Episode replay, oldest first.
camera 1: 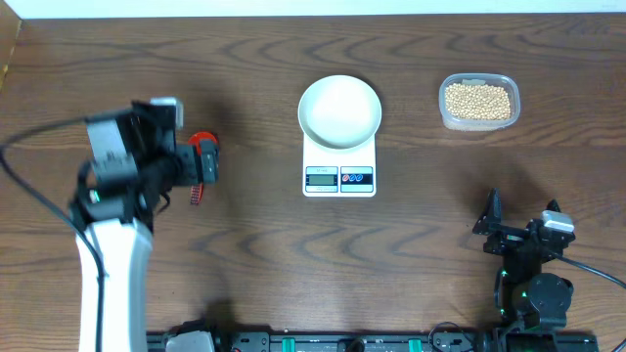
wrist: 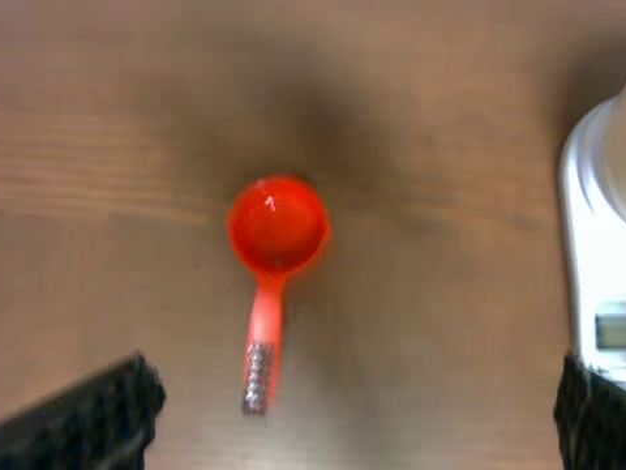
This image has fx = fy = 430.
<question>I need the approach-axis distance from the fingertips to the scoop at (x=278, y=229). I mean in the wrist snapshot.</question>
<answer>about 20.6 centimetres</answer>
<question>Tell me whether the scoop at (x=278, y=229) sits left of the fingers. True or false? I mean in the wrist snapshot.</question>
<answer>true</answer>
